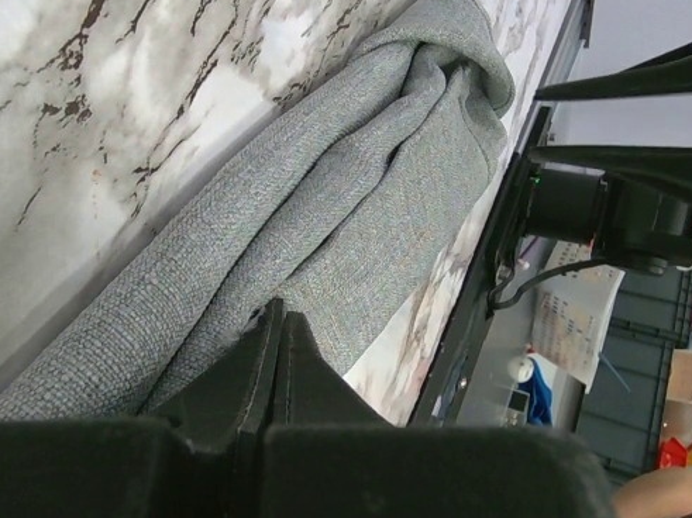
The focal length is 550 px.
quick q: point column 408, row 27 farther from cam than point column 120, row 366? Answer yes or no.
yes

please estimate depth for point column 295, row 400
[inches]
It's roughly 3.3in from the lens.

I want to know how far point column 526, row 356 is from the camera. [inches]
Depth: 37.4in.

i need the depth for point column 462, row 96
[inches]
Point column 462, row 96 sits about 8.1in away.

